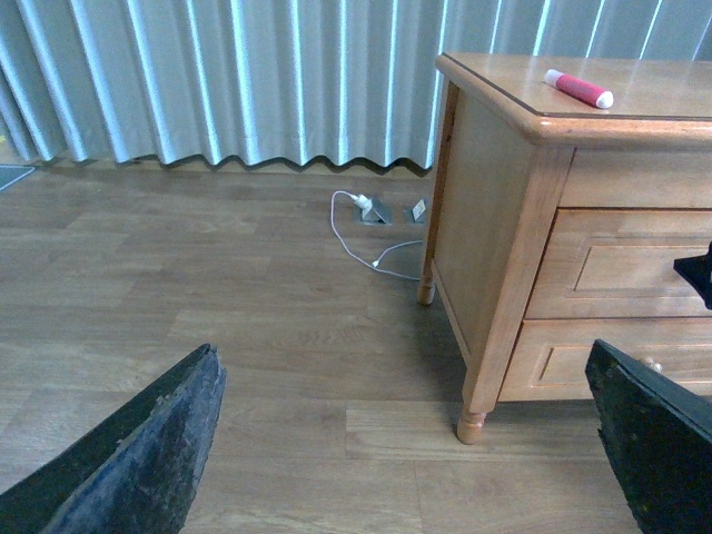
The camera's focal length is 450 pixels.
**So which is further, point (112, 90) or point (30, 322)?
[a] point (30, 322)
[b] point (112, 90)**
b

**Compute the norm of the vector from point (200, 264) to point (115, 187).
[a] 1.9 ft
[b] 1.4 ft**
a

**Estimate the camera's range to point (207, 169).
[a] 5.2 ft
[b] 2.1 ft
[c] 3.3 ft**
a

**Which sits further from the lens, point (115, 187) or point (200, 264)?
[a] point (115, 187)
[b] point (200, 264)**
a

